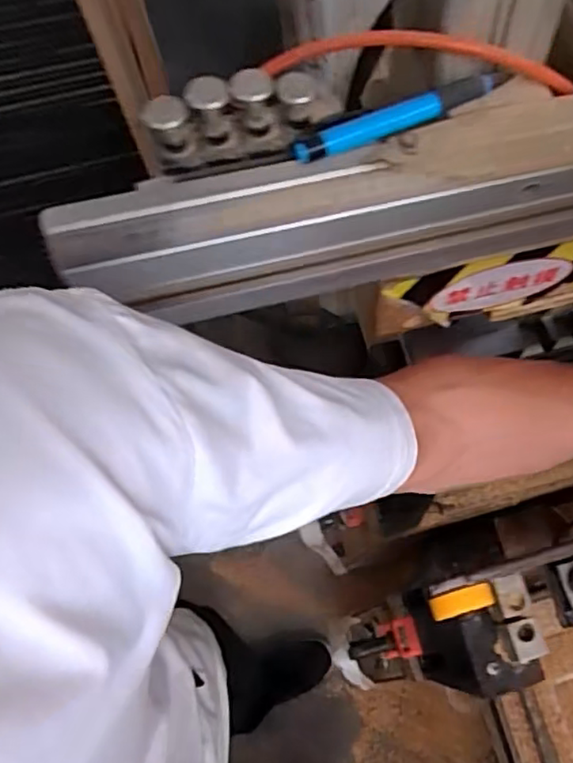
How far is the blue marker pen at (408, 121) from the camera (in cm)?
32.4
